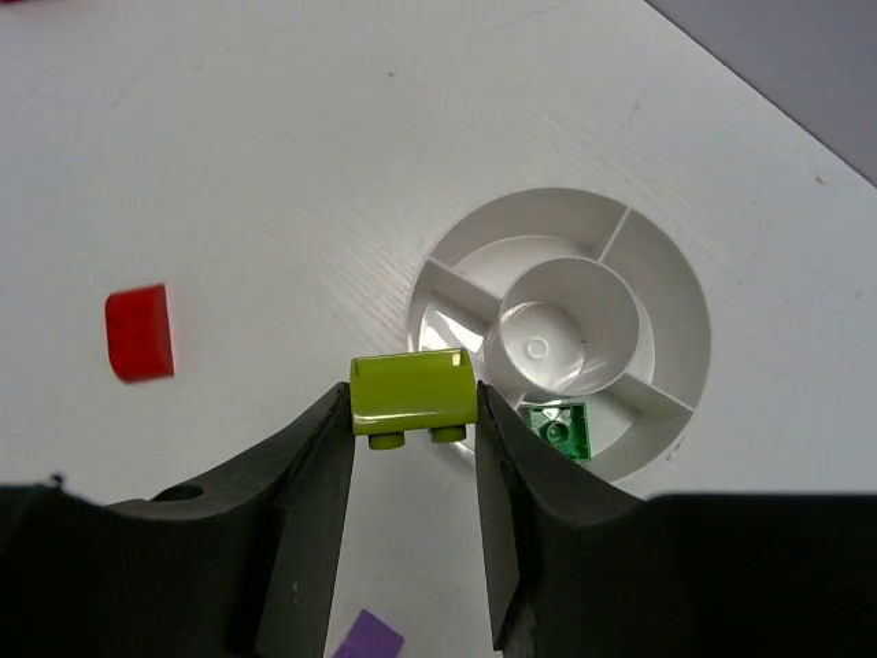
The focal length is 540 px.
**How far away does the purple lego at (370, 638) sit from the point where this was shot? A rough figure will do. Spell it out.**
Thirty-one centimetres

**Need to know how long the red lego at (139, 328) is before moving on. A rough figure will do. Spell it out.**
Six centimetres

**Camera-to-red lego at (139, 328) range? A rough figure will do. Spell it out.**
Thirty-four centimetres

